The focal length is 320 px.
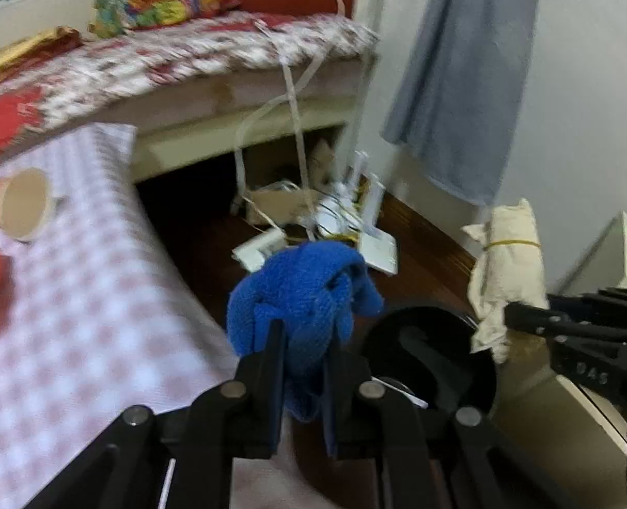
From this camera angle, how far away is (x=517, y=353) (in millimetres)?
193

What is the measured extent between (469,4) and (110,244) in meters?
0.654

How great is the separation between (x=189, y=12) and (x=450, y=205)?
1.208 metres

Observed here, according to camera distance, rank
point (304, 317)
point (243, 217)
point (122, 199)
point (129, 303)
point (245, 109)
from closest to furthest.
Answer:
point (304, 317), point (129, 303), point (122, 199), point (245, 109), point (243, 217)

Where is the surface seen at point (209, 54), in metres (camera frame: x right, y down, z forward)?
(-0.197, -0.385, 0.498)

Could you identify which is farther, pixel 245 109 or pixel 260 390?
pixel 245 109

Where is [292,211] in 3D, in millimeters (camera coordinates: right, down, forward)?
(-60, -119, 874)

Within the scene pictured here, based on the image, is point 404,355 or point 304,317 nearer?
point 304,317

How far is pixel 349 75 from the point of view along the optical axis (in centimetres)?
75.9

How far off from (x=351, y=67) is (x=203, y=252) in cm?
64.3

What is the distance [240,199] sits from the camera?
2.868 feet

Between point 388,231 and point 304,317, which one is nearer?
point 304,317

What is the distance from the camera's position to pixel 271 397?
0.077 metres

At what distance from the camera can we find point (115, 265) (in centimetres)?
20.6

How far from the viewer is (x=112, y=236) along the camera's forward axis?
227 millimetres

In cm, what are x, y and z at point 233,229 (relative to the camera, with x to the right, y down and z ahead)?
(-22.8, -6.9, 87.7)

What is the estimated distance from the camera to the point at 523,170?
60.0cm

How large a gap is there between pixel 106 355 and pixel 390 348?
1.592 ft

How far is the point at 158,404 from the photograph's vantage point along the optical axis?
14.1 centimetres

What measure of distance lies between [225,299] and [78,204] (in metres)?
0.488

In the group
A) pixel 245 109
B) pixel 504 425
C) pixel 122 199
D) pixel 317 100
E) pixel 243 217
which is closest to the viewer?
pixel 122 199

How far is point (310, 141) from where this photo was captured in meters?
0.956

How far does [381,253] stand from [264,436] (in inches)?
31.58
